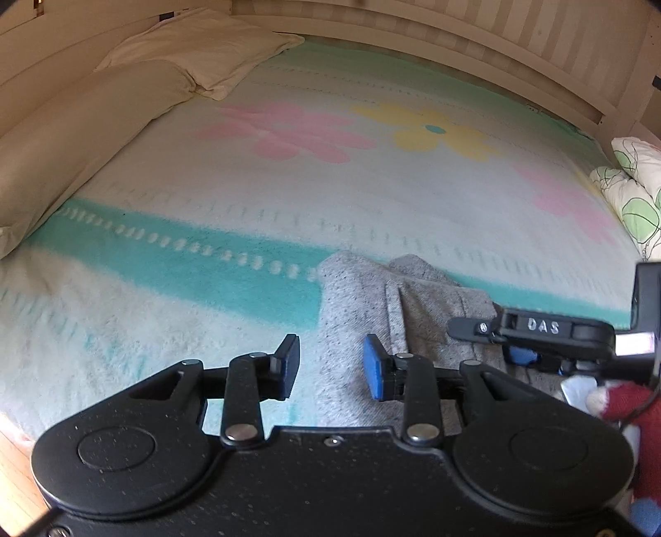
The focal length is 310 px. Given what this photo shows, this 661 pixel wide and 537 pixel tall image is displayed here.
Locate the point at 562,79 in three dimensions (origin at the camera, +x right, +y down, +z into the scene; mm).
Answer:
(960, -832, 820)

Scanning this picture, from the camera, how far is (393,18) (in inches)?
32.88

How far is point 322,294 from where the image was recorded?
0.899 ft

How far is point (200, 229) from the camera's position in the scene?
0.307 m

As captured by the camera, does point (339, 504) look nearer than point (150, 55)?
Yes

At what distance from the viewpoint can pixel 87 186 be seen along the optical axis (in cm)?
31.6

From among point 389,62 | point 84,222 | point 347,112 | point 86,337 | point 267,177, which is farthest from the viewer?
point 389,62

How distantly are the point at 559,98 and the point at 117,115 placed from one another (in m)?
1.541

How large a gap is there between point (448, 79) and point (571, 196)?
660 mm

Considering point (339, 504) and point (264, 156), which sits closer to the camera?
point (339, 504)

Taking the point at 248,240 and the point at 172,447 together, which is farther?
the point at 248,240

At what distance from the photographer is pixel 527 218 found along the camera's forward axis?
443 mm

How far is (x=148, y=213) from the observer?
0.308 meters

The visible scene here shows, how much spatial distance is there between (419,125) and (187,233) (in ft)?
1.728

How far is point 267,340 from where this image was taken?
24.3cm

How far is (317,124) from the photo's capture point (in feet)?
1.660

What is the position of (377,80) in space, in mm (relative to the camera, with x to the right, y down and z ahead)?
(127, -564, 749)

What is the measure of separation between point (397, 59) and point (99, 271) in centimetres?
116.5

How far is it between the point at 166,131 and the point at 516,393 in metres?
0.565

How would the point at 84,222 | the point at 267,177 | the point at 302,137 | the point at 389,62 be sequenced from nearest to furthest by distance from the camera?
the point at 84,222
the point at 267,177
the point at 302,137
the point at 389,62

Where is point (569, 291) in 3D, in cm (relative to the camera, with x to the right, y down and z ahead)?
(34.0, 1.9, 35.2)

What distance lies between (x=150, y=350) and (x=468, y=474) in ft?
0.799

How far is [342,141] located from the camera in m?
0.477
